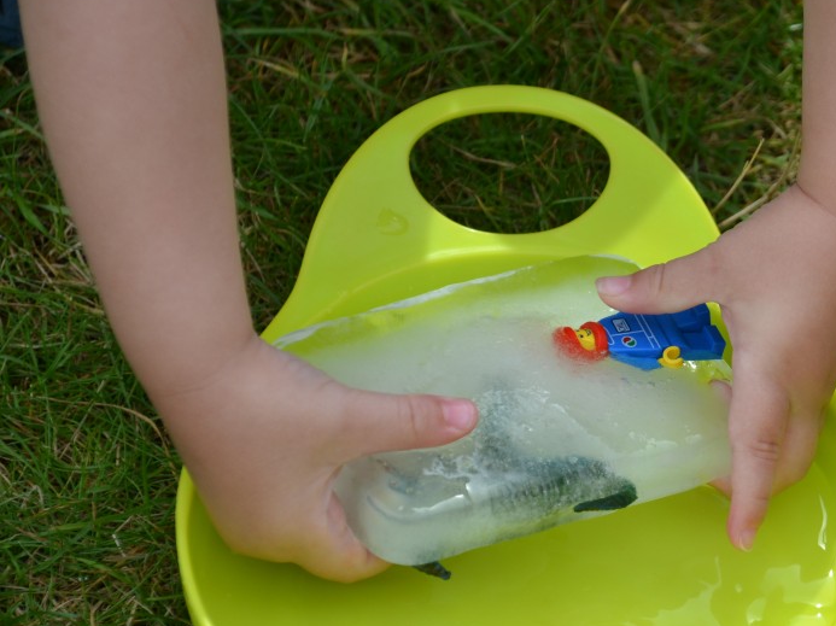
The block of ice lies at roughly 51.1 cm from the camera.
A gripper closing on the block of ice needs an opening of about 6.8 cm.
The physical length of the block of ice comes to roughly 11.8 cm.
